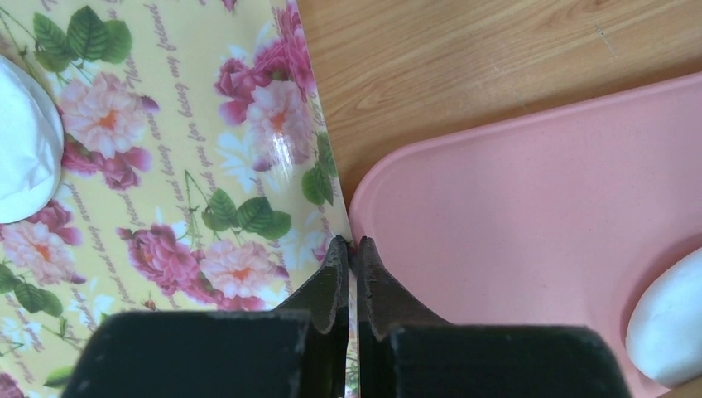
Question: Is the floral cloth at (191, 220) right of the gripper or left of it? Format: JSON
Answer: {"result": "left"}

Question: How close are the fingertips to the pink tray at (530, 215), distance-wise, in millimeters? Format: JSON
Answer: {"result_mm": 76}

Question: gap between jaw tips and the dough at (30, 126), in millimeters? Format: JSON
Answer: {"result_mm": 132}

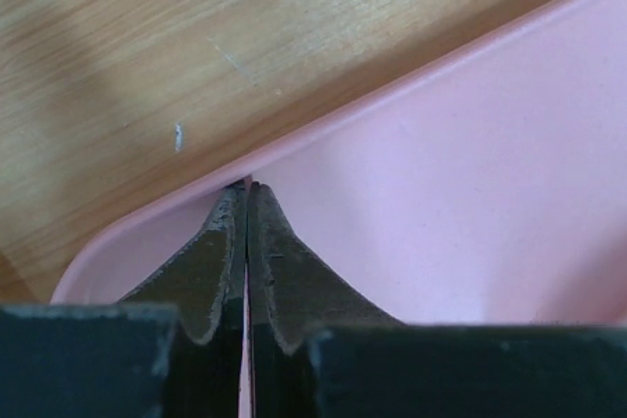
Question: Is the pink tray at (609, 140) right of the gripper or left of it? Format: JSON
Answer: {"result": "right"}

